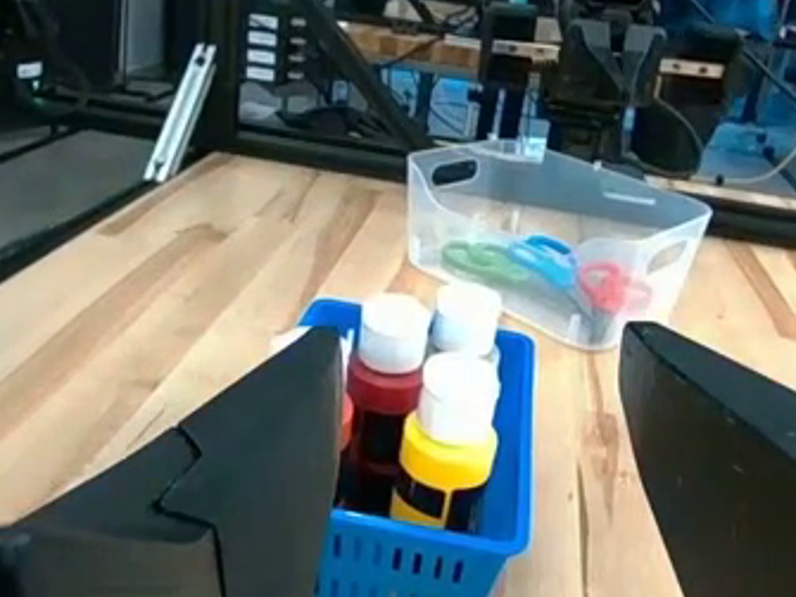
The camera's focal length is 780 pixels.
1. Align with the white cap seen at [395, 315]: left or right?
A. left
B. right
A
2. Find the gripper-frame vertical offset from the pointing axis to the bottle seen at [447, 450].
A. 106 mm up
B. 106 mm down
B
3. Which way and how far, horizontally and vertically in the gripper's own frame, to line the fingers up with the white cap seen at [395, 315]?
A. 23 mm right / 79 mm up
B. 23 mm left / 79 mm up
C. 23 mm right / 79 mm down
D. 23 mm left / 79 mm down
D
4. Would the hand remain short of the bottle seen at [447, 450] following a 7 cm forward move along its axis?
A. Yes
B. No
A
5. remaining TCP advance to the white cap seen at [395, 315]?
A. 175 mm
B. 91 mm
A
